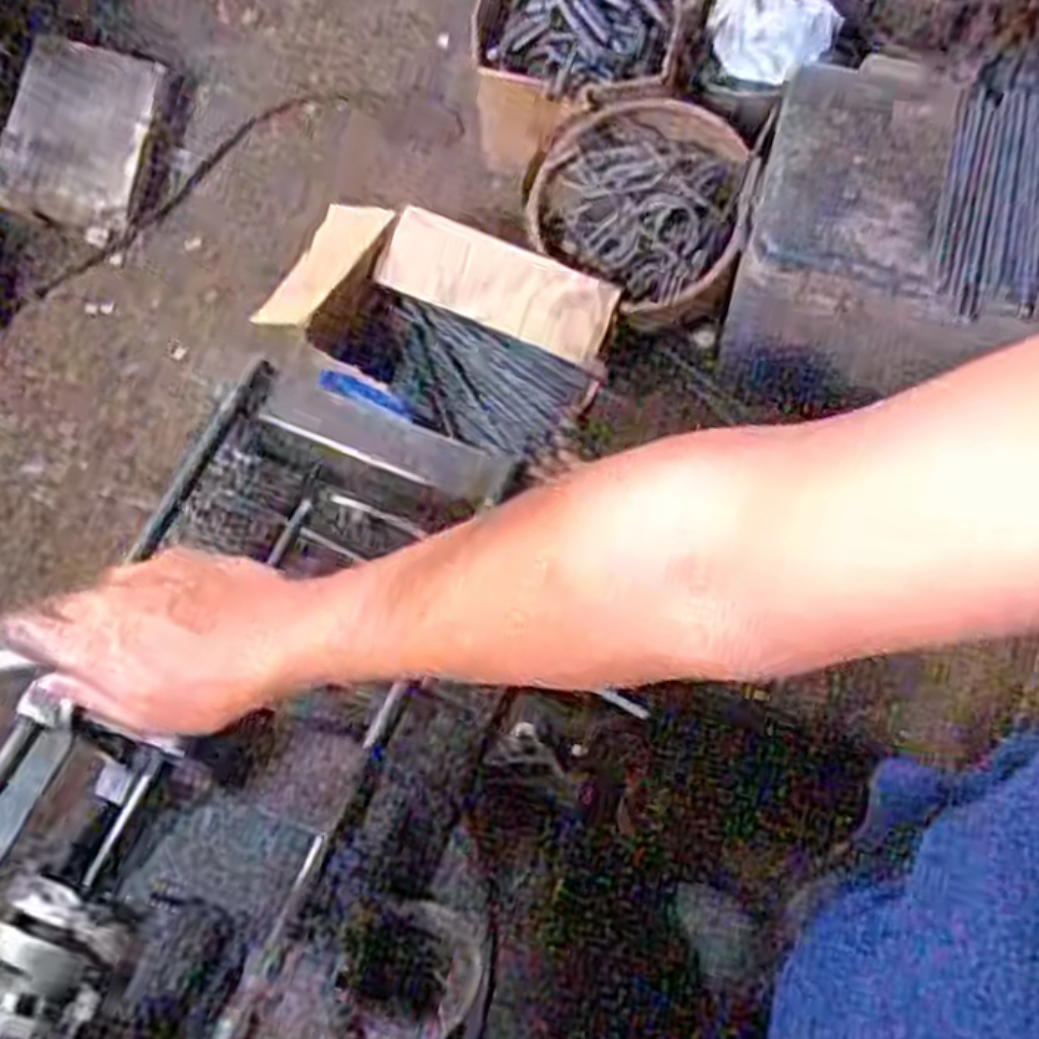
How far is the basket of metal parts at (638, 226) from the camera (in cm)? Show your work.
Opposite edges: (640, 91), (640, 334)
Actual size ≈ 34.6 cm
Apparent size = 334 - 91 = 243 px
Focal length ≈ 1130 px
Depth = focal length · actual size / apparent size = 1130 · 34.6 / 243 = 160.9 cm
